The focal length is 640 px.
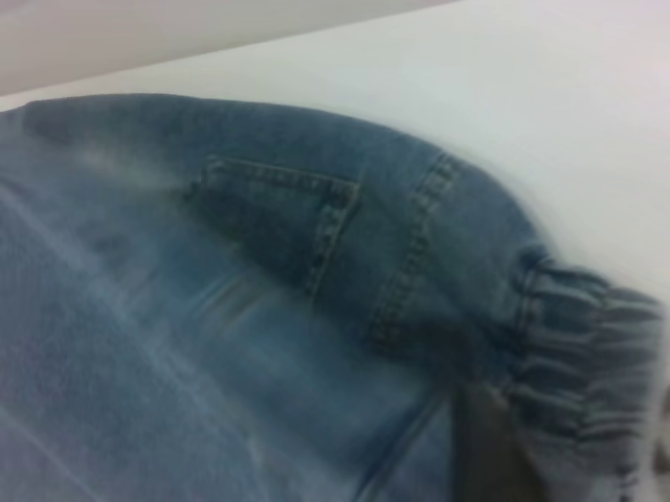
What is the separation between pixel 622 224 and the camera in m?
0.243

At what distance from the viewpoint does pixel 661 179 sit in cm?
23.9

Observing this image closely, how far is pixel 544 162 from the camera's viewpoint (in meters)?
0.264

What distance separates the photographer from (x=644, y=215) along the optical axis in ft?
0.787

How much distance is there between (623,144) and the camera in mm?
250

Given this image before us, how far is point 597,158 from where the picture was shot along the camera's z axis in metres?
0.254

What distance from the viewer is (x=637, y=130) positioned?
0.814 feet

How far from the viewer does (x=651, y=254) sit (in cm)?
23.5

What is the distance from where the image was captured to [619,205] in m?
0.245
